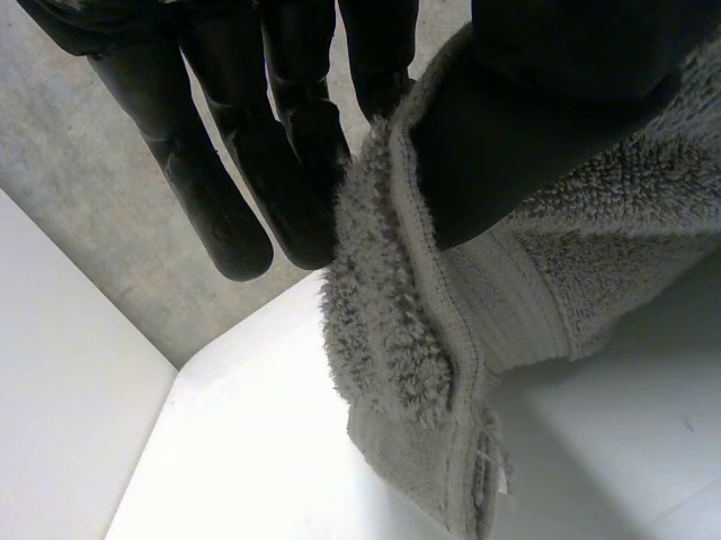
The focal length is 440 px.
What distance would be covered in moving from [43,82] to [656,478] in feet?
2.341

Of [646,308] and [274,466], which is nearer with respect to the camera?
[646,308]

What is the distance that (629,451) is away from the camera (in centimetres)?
18.6

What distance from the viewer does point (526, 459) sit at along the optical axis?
211 millimetres

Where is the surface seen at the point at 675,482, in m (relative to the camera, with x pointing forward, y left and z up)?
(0.167, -0.119, -0.079)

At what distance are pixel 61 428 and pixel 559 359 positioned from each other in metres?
0.457

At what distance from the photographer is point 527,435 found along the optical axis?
221 mm

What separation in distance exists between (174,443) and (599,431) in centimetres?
42.4

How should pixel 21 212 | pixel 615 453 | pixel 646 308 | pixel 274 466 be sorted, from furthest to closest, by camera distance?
pixel 21 212 > pixel 274 466 > pixel 646 308 > pixel 615 453

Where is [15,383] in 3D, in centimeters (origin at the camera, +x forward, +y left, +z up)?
(41.9, 33.1, -10.5)

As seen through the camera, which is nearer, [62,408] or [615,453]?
[615,453]

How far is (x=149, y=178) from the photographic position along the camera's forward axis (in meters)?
0.603

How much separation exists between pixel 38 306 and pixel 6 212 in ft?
0.489

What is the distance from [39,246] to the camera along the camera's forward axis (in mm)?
568

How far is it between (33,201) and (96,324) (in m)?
0.190

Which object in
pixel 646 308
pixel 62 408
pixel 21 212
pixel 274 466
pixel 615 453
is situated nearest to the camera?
pixel 615 453

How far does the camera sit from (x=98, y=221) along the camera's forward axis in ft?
2.000

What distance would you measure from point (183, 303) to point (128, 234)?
4.88 inches

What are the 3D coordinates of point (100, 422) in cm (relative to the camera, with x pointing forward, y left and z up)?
(47.6, 28.3, -16.2)

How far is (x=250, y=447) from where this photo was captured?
0.372 meters

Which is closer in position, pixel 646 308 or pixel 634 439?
pixel 634 439

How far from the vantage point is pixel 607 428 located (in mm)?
200

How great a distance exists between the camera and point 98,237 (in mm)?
616
